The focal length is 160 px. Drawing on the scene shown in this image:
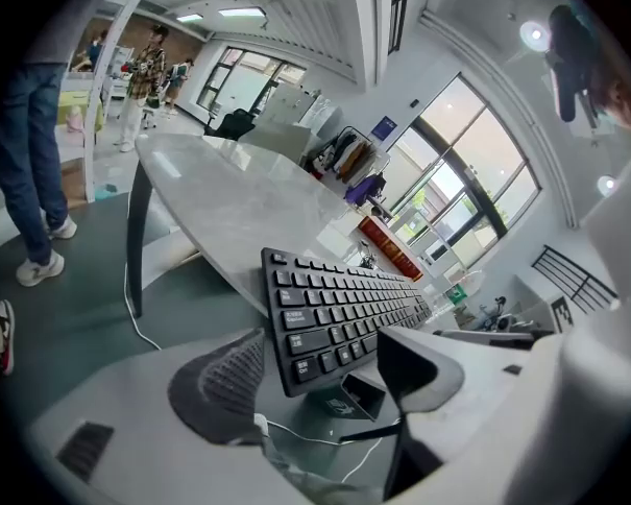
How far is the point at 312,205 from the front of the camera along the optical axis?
0.39 meters

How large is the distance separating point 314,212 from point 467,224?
13.570 feet

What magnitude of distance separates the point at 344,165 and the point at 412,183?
1590 millimetres

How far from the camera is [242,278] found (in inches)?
5.42

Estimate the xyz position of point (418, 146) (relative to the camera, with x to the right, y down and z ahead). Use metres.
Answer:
(2.079, -2.168, 2.476)

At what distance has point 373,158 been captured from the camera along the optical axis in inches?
88.54

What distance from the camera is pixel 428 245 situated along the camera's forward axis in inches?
48.53

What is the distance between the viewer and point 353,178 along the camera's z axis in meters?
2.44

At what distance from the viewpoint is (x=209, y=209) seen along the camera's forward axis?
0.17m

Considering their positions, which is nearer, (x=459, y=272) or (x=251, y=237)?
(x=251, y=237)

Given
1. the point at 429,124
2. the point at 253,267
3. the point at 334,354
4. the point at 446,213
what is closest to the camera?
the point at 334,354

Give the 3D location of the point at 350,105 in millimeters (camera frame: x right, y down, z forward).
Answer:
(628, -2729, 2248)

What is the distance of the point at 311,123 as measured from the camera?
228.5cm

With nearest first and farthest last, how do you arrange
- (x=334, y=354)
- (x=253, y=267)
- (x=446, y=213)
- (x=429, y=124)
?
(x=334, y=354), (x=253, y=267), (x=429, y=124), (x=446, y=213)

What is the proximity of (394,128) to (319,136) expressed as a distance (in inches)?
55.46

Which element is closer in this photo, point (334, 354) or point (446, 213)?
point (334, 354)

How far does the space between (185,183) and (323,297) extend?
0.744ft

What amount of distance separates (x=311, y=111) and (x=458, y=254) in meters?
4.36

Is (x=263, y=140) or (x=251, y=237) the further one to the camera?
(x=263, y=140)

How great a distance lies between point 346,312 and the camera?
0.520 ft

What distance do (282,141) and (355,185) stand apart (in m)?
1.44

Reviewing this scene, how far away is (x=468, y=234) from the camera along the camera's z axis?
2.71 m

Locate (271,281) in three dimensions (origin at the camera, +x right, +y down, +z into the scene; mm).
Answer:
(-38, 25, 132)
